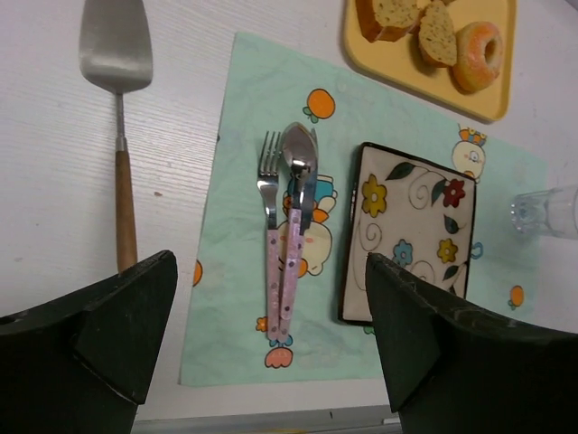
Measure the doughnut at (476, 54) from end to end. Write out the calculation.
Real size ≈ 9.1 cm
Edges: (477, 22), (477, 91)
Size in pixels = 91 - 22 = 69 px
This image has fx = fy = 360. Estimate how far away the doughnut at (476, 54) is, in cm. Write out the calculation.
Distance = focal length * real size / size in pixels = 360 * 9.1 / 69 = 47.5 cm
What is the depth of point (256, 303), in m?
0.370
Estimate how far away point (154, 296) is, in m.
0.128
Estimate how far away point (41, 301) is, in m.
0.289
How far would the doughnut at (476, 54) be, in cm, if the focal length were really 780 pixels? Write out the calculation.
Distance = focal length * real size / size in pixels = 780 * 9.1 / 69 = 102.9 cm
